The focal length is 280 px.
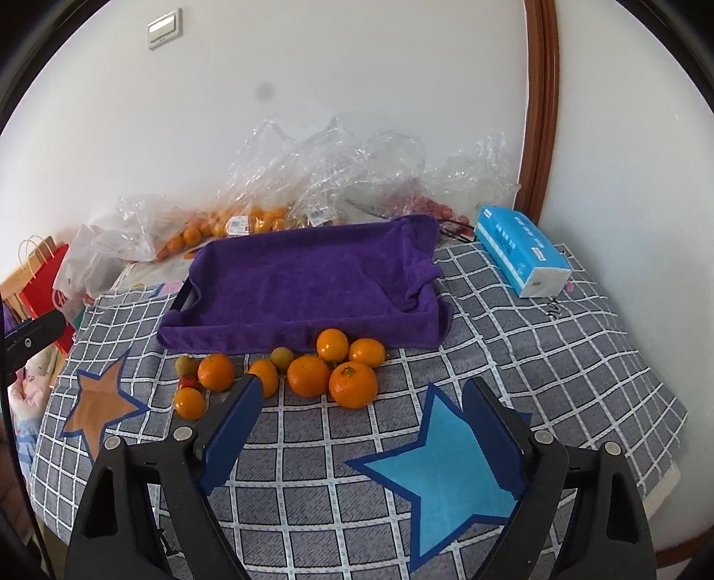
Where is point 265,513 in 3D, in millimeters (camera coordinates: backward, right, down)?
(-162, -77, 166)

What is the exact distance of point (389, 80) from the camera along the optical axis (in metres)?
0.397

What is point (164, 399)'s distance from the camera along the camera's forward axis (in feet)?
0.780

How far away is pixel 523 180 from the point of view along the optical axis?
0.528 meters

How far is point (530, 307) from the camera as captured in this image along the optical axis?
31.3 centimetres

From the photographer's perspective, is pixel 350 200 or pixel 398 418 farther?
pixel 350 200

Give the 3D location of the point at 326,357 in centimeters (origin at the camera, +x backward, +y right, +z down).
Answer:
(-25.6, -3.4, 5.0)

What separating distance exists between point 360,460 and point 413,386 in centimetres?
8.9

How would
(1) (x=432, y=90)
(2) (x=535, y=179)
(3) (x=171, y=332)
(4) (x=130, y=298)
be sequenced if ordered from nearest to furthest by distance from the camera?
(3) (x=171, y=332), (4) (x=130, y=298), (1) (x=432, y=90), (2) (x=535, y=179)

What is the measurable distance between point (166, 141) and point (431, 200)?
58.5 cm

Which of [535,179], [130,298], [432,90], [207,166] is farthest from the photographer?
[535,179]

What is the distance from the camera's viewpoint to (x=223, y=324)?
31.5cm

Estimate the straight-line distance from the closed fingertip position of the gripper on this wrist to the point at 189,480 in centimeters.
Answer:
9.2

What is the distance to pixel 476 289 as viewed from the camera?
13.40 inches

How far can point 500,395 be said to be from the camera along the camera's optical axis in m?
0.222

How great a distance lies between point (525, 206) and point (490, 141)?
0.740ft

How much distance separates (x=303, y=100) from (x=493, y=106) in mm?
397

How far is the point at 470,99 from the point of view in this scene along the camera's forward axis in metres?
0.421

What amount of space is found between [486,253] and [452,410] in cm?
26.0

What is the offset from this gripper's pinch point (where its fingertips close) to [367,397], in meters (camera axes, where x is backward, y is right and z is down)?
(-0.099, 0.004, 0.044)

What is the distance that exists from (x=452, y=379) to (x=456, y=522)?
0.450 feet

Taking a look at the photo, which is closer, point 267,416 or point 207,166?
point 267,416

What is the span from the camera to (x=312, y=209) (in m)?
0.443

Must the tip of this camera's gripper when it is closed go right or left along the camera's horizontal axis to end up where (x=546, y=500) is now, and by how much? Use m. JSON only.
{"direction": "right", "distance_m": 0.043}

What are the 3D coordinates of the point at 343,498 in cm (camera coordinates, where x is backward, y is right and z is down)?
(-17.3, -1.4, 15.0)

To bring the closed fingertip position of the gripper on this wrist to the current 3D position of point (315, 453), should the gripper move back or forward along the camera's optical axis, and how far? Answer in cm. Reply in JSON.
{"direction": "forward", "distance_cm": 7.4}

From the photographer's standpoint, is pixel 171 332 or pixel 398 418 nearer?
pixel 398 418
